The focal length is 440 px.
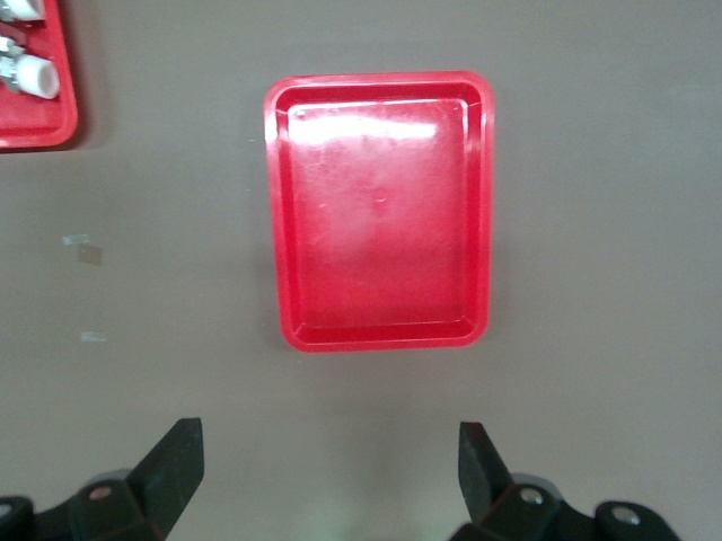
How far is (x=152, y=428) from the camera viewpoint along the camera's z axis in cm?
61.4

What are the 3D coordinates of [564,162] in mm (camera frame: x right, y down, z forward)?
(251, -137, 544)

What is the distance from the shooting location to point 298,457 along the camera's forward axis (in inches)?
24.70

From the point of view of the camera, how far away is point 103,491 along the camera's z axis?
0.349ft

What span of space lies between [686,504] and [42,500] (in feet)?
3.15

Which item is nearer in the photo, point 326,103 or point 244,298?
point 326,103

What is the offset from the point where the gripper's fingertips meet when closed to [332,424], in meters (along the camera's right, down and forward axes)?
(-0.034, 0.156, 0.453)

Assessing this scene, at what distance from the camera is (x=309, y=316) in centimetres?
57.8

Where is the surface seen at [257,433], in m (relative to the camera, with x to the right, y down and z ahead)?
(-0.151, 0.229, 0.618)

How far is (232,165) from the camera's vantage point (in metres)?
0.54

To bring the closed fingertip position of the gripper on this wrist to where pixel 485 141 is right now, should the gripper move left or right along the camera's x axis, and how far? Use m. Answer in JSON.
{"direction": "right", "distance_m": 0.154}

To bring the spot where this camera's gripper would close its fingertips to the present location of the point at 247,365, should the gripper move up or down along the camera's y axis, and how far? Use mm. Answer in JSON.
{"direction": "down", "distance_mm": 68}

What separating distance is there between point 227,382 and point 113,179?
0.988 ft

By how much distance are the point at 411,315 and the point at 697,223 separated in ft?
1.28

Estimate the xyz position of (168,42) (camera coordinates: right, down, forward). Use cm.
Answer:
(-22.8, -27.0, 50.6)

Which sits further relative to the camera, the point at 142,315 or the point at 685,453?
the point at 685,453

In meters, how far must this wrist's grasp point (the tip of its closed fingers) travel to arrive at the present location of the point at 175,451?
0.06

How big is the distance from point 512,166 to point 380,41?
0.720 feet

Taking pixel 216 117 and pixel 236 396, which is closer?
pixel 216 117

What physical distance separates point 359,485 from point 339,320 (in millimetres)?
258

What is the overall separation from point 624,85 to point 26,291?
0.80m

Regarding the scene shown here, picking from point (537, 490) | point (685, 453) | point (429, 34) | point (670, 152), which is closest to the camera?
point (537, 490)

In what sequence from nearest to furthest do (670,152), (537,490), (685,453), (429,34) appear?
(537,490)
(429,34)
(670,152)
(685,453)

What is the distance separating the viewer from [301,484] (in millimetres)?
637

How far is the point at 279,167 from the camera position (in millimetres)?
511

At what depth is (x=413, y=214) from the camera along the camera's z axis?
21.75 inches

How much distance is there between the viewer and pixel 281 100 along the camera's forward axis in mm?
498
